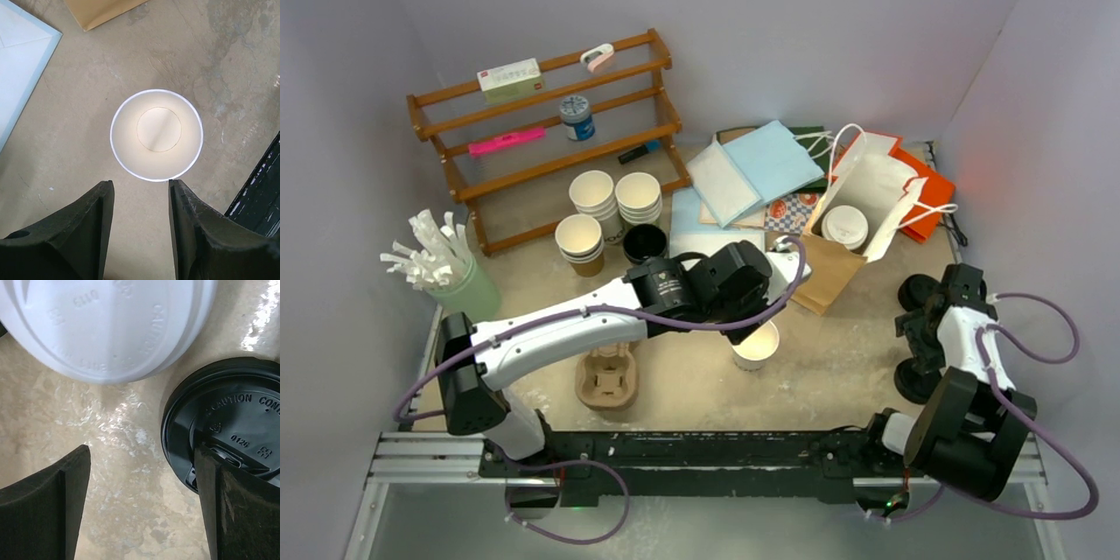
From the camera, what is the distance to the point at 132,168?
0.25 metres

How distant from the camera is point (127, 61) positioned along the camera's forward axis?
1.121ft

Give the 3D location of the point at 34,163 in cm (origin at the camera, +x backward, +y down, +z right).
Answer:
(-36.9, 3.4, -15.2)

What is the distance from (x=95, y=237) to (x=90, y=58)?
0.953 ft

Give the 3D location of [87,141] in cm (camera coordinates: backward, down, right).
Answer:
(-35.8, 0.2, -7.4)

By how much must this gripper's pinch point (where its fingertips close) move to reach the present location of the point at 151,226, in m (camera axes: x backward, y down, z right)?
(-0.213, 0.099, 0.016)

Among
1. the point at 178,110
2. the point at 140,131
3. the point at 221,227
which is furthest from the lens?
the point at 140,131

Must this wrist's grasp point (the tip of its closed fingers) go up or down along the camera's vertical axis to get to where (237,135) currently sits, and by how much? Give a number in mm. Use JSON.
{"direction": "up", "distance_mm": 32}

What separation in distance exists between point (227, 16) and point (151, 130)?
0.592 feet

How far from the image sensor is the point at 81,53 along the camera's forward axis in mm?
347

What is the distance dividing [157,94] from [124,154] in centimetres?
7.0

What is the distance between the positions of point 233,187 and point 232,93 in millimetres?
129

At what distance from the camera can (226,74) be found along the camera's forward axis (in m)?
0.33

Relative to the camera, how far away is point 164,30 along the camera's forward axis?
33.3 centimetres

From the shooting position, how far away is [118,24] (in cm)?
33.8

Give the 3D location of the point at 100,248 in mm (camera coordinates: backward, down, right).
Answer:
(-112, 48, -17)

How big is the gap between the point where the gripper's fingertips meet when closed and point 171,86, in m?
0.22

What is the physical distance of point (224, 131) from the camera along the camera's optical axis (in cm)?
33.8

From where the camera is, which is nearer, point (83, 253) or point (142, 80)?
point (83, 253)

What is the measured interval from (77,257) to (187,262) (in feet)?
0.12

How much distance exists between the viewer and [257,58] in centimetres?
32.4

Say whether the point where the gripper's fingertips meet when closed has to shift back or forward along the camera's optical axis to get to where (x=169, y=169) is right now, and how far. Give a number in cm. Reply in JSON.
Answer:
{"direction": "forward", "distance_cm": 11.9}

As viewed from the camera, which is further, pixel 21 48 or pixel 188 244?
pixel 21 48

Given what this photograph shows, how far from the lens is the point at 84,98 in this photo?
1.157ft

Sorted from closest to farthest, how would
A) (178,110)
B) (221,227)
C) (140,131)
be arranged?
(221,227) → (178,110) → (140,131)

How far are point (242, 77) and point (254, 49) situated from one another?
39 mm

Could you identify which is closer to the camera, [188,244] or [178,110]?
[188,244]
